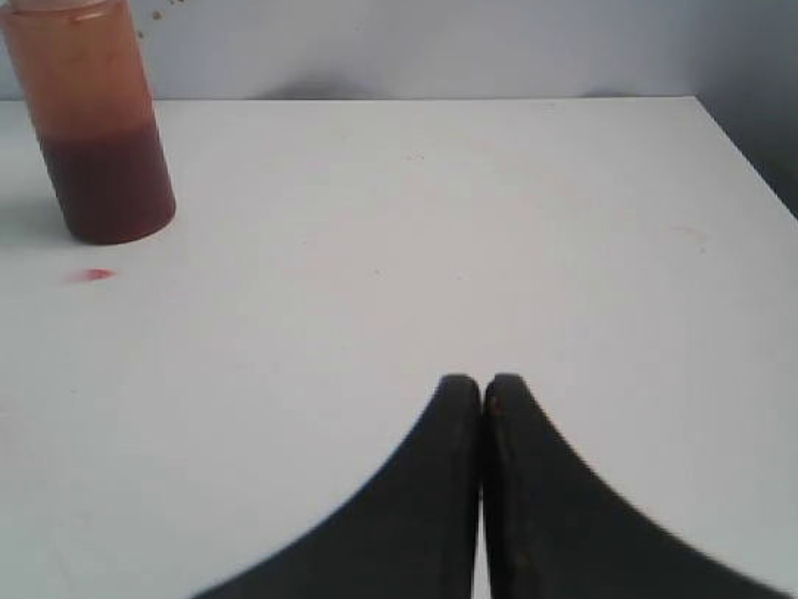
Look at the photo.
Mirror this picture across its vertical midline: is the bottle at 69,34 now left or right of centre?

right

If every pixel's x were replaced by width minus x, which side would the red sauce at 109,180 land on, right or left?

right

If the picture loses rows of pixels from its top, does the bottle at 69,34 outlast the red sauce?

no

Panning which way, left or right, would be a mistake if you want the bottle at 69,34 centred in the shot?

right

